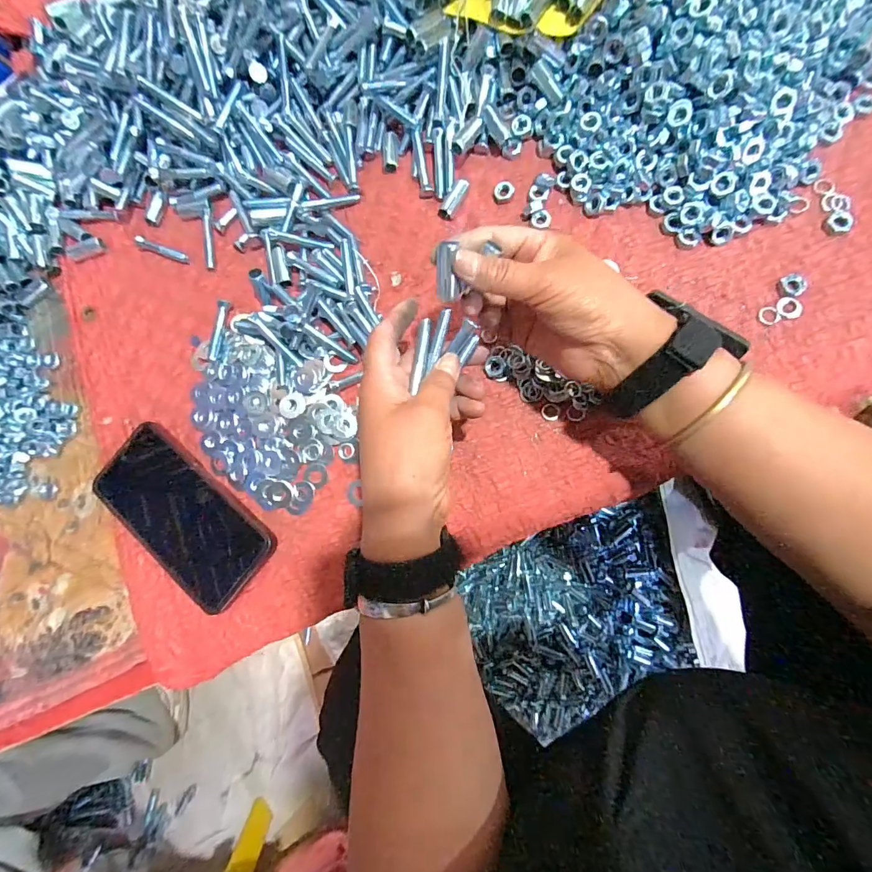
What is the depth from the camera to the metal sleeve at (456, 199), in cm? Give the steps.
Edges: (467, 180), (442, 217)
Actual span parallel to the image plane ≈ 3.9 cm
Span in the image = √((467 − 442)² + (217 − 180)²) = 45 px
Focal length ≈ 430 px
Distance from the camera = focal length × actual span ÷ span in the image = 430 × 3.9 ÷ 45 = 37.3 cm
